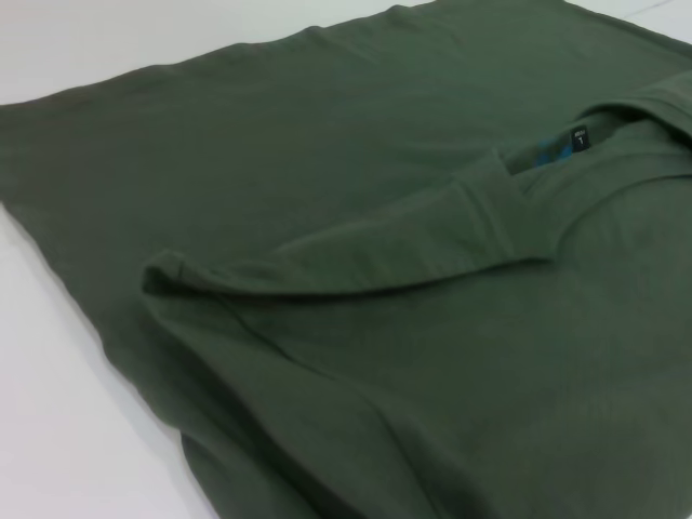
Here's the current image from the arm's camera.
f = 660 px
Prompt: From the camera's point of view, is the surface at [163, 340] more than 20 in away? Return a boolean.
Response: False

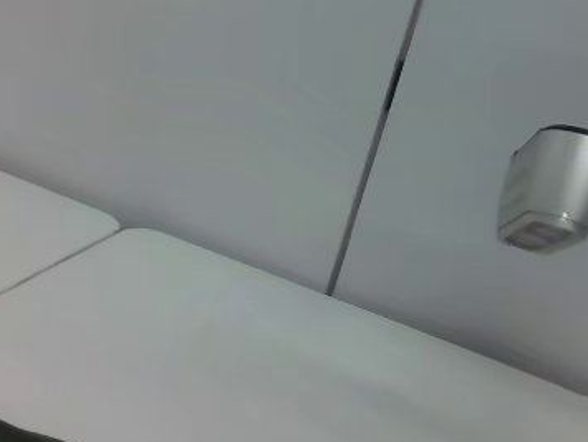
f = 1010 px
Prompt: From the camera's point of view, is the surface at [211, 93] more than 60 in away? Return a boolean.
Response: False

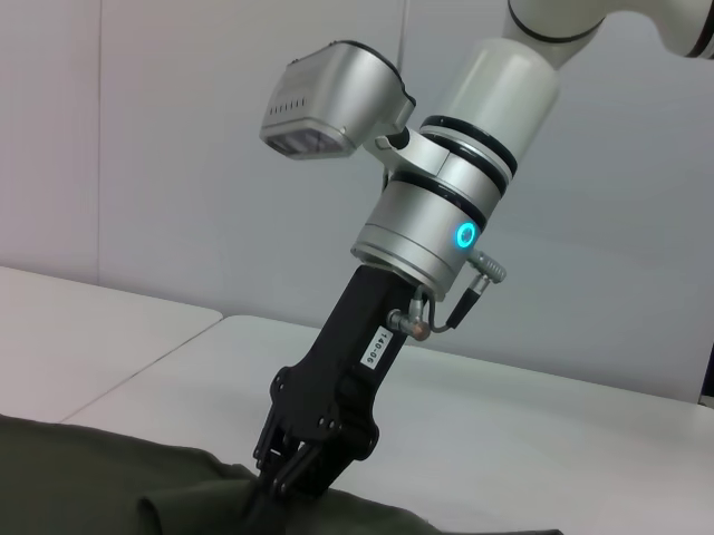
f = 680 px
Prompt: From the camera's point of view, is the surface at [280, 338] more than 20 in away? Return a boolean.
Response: True

